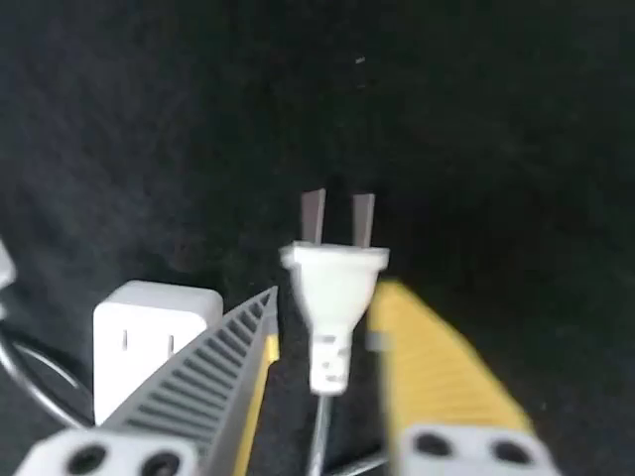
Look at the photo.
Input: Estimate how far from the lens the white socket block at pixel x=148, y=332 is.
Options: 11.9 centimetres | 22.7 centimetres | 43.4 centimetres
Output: 11.9 centimetres
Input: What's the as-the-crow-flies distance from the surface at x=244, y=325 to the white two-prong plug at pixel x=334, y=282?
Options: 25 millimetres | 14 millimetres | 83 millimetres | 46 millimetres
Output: 25 millimetres
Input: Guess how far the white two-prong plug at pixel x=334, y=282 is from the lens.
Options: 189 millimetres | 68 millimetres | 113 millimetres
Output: 113 millimetres
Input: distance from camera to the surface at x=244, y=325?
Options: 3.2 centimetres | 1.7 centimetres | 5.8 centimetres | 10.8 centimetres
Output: 10.8 centimetres
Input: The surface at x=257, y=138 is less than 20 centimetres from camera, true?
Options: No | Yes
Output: Yes
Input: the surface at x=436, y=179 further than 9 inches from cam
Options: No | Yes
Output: No
